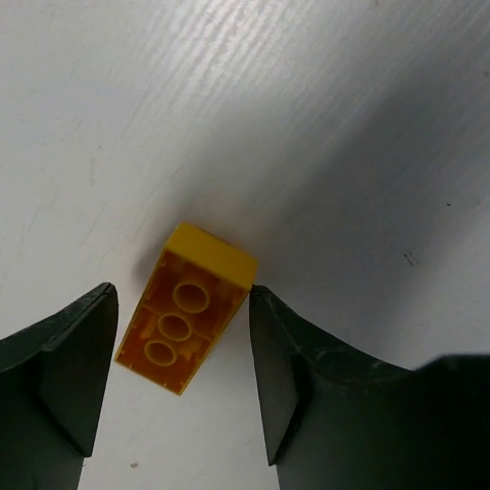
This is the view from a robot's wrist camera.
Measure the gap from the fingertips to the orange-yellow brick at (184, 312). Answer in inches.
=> 0.4 in
